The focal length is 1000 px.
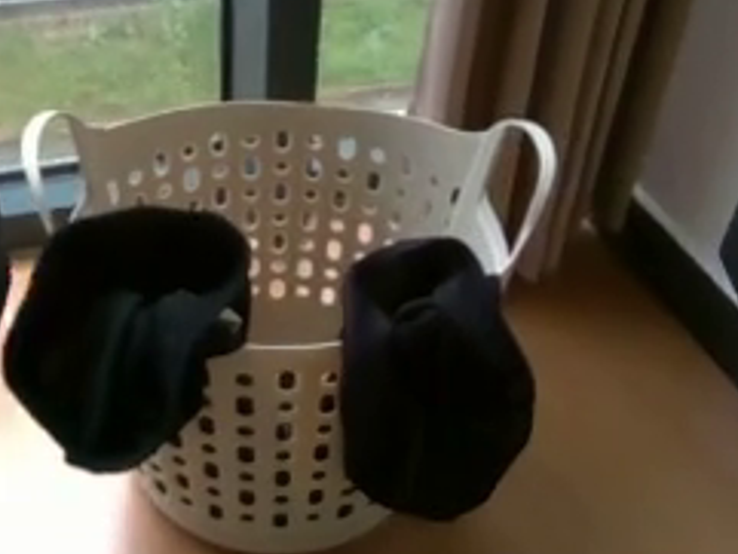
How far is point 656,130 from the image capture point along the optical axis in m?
1.21

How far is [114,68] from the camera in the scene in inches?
49.50

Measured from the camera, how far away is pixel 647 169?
4.112 feet

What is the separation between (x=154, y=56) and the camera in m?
1.26

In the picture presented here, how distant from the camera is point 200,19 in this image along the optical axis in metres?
1.26

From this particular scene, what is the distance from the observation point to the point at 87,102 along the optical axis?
127.8 cm

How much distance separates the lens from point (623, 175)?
1267mm

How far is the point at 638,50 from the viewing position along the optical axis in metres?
1.16
